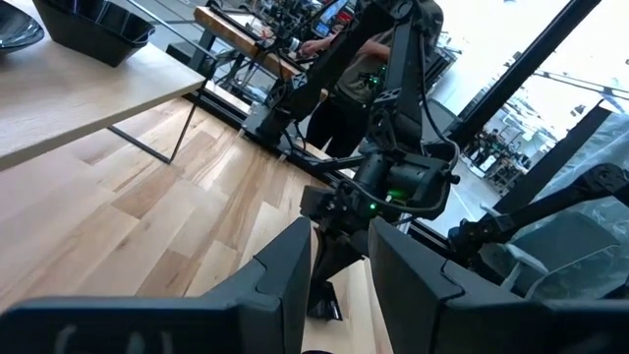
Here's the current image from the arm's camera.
<question>To get the tool pointing straight at the glossy black plate near 21,29, which way do I go and by how much (cm)? Number only. Positive means right and down.</question>
<answer>(-24.1, -8.2)</answer>
<question>Camera-to-glossy black plate near 21,29 range (cm)? Number only.</question>
<answer>24.6</answer>
